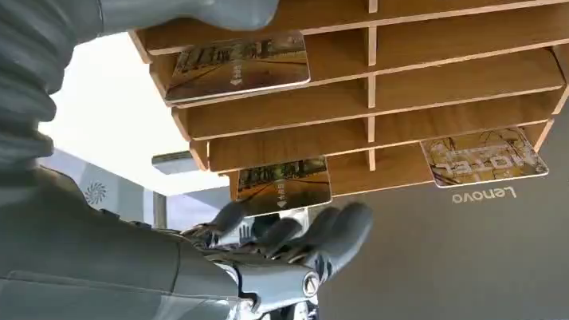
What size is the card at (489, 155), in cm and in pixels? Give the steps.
Physical size ≈ 5.4 cm
Edge pixels: (428, 164), (534, 150)
Size in pixels = √((534 - 428)² + (164 - 150)²) = 107 px
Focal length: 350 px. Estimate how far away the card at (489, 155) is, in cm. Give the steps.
Distance from the camera = focal length · physical size / size in pixels = 350 · 5.4 / 107 = 17.7 cm
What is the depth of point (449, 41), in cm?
16.1
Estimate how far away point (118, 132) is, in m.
0.411
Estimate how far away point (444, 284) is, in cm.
30.7
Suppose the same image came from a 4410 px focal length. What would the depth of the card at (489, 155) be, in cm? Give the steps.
Distance from the camera = focal length · physical size / size in pixels = 4410 · 5.4 / 107 = 222.6 cm
